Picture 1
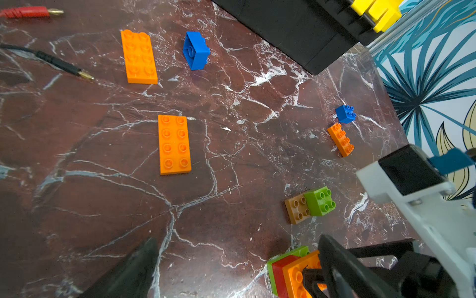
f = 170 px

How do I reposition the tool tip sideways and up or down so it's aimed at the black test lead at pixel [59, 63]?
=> left: 178 millimeters, up: 84 millimeters
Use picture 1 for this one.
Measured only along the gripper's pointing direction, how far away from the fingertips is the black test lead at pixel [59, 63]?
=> 122 millimeters
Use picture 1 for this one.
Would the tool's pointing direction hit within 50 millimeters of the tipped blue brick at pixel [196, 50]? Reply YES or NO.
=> NO
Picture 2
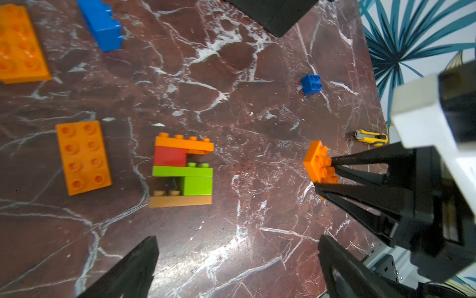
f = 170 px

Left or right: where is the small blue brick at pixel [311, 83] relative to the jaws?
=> right
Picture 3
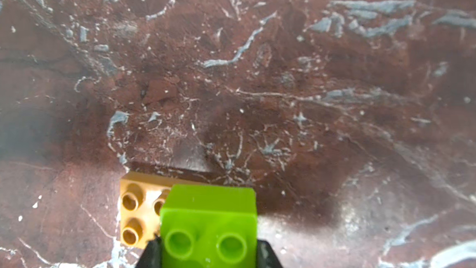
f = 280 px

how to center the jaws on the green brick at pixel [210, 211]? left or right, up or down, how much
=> right: 0 millimeters, up: 17 millimeters
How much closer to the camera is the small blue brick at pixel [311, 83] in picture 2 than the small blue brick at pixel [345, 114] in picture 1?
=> 54 millimeters
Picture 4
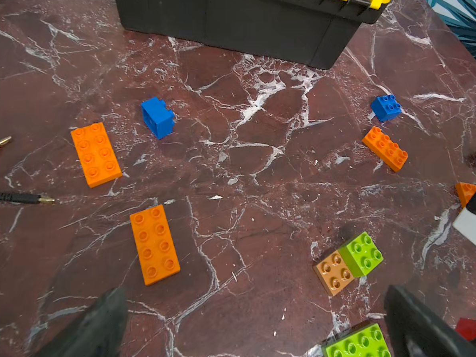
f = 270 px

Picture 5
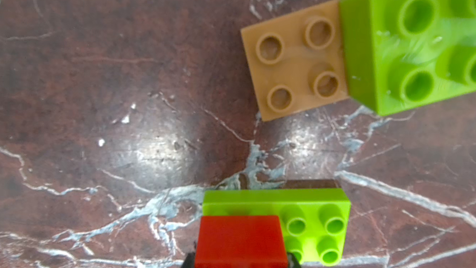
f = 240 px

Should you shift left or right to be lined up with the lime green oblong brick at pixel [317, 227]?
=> right
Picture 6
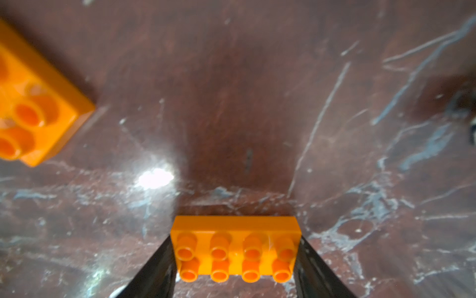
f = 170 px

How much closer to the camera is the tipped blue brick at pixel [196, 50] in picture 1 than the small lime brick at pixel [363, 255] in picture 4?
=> 65 millimeters
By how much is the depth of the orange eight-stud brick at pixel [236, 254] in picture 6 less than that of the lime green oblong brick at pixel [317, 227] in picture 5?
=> 22 millimeters
